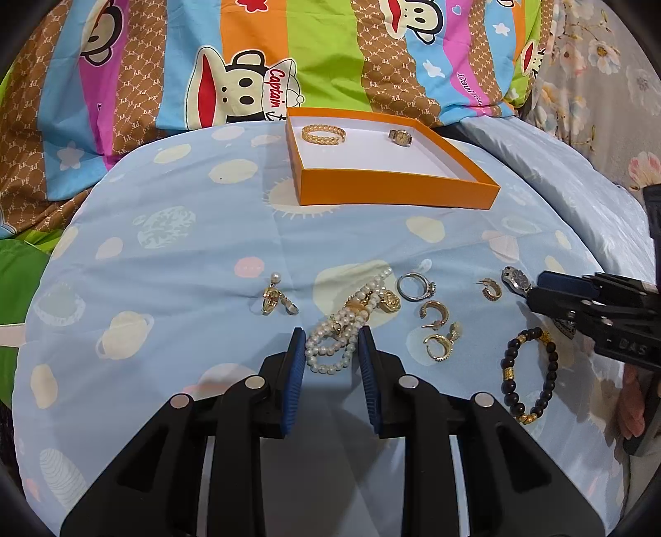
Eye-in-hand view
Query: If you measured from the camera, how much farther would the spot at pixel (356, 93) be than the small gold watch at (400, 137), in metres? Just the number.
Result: 0.098
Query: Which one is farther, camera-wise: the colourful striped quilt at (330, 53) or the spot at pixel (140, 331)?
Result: colourful striped quilt at (330, 53)
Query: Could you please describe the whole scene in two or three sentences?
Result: Assorted jewellery, including pearls, earrings and a dark beaded bracelet, is spread on a pale blue patterned cloth, with a shallow orange-edged box behind it. A bright striped fabric with cartoon faces lies in the background. The two jaws of a black gripper reach in from the bottom, and another black gripper device is at the right edge.
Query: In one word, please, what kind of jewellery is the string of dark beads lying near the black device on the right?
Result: Bracelet
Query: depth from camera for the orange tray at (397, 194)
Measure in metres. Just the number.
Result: 0.200
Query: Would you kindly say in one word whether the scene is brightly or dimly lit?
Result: Brightly
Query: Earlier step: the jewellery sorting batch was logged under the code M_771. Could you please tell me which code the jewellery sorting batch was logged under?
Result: Code M_771
